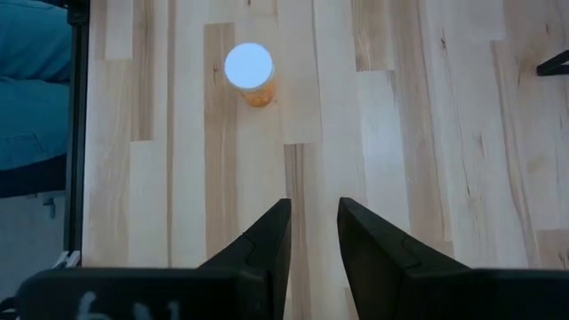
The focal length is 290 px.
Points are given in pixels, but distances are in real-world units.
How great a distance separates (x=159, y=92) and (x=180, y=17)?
0.318 feet

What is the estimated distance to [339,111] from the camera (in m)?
0.328

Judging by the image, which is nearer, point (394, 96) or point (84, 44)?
point (394, 96)

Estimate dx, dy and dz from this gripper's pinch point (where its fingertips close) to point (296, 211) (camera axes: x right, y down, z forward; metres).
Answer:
(0.000, 0.035, 0.207)

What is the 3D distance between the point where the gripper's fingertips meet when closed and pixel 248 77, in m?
0.190

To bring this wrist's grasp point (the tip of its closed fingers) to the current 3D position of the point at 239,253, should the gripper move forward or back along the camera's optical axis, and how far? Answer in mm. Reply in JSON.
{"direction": "back", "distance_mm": 44}

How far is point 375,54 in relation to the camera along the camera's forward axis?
0.334m

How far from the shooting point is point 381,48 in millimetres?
334

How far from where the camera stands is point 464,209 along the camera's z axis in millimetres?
309

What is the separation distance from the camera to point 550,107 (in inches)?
12.49

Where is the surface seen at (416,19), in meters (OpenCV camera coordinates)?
(0.152, -0.168, 0.337)

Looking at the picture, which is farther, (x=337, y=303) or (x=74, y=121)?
(x=74, y=121)

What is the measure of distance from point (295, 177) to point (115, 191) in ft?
0.678

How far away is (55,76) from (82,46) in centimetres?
29.2

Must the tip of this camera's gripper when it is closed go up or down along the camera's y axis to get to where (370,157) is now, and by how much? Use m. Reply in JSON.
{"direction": "up", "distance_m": 0.023}

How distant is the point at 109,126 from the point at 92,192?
0.078 m

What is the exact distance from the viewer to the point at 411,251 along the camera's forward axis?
65mm

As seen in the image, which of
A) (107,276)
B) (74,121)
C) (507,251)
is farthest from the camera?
(74,121)

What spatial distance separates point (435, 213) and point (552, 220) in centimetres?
12.2

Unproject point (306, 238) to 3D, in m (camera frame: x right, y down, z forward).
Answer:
(0.021, 0.083, 0.313)

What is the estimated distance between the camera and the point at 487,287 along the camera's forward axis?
3.6 centimetres

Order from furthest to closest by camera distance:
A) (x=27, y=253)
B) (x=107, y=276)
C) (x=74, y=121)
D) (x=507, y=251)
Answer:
(x=27, y=253), (x=74, y=121), (x=507, y=251), (x=107, y=276)

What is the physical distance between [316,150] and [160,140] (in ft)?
0.588

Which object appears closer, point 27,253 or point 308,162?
point 308,162

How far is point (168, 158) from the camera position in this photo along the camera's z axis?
330mm

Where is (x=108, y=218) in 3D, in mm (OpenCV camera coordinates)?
(-203, 64, 325)

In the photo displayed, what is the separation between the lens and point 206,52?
34.3 cm
